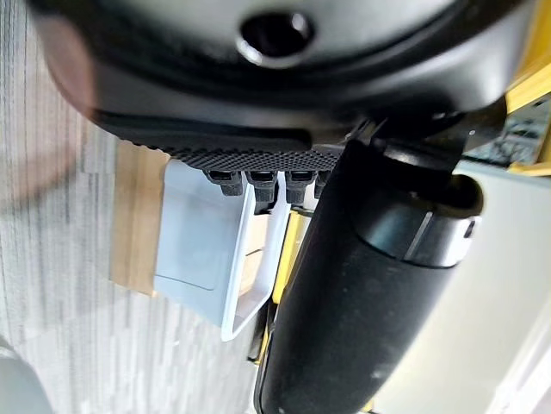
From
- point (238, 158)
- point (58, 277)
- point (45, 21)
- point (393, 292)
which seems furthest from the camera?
point (58, 277)

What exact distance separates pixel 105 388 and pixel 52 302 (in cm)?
53.8

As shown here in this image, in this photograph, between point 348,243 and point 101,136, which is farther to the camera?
point 101,136

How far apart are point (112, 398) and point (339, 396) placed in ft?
4.813

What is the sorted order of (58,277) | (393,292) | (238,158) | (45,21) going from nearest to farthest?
(45,21)
(393,292)
(238,158)
(58,277)

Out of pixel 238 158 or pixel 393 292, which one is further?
pixel 238 158

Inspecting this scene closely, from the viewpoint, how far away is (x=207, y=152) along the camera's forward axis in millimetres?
86

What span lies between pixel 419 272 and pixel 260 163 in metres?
0.070

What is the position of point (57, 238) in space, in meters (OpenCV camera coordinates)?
(-0.654, 0.054, 0.731)

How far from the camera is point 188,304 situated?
82.9cm

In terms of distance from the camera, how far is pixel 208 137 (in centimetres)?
6.2

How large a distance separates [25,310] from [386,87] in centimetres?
100.5

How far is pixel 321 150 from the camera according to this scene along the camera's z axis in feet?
0.236

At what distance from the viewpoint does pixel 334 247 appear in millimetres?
63

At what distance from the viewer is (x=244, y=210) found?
69.5 cm

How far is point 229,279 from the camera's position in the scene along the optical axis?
76.5 cm

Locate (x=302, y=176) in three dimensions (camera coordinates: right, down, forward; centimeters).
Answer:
(0.9, -2.5, 14.9)

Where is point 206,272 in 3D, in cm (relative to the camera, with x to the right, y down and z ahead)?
(-24.9, 16.5, 79.3)

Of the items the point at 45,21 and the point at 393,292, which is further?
the point at 393,292

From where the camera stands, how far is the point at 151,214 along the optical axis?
0.842 metres

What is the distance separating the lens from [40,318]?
2.399 feet

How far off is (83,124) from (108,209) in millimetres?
274

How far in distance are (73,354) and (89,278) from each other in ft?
0.860
